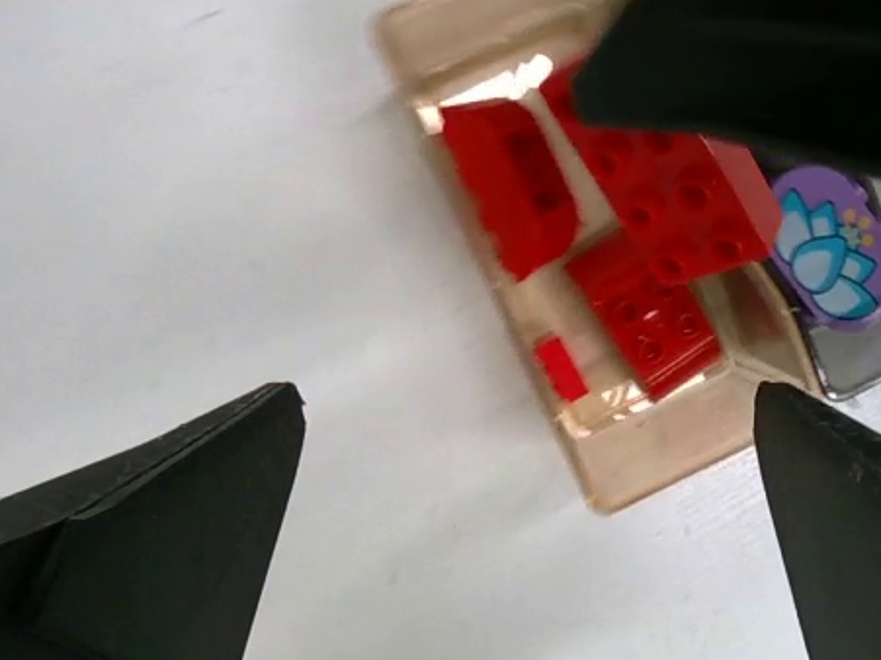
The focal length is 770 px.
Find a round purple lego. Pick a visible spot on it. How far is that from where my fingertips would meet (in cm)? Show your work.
Where the fingertips would meet: pixel (522, 398), depth ≈ 14.9 cm
Round purple lego: pixel (835, 254), depth ≈ 26.5 cm
Ahead = object depth - fingertip depth = 26.5 - 14.9 = 11.6 cm
Right of the fingertips ≈ 10.4 cm
Down from the fingertips ≈ -3.7 cm
Distance = √(ahead² + right² + down²) = √(11.6² + 10.4² + (-3.7)²) = 16.0 cm
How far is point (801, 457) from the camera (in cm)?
12.3
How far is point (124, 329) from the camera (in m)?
0.268
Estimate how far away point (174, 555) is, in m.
0.102
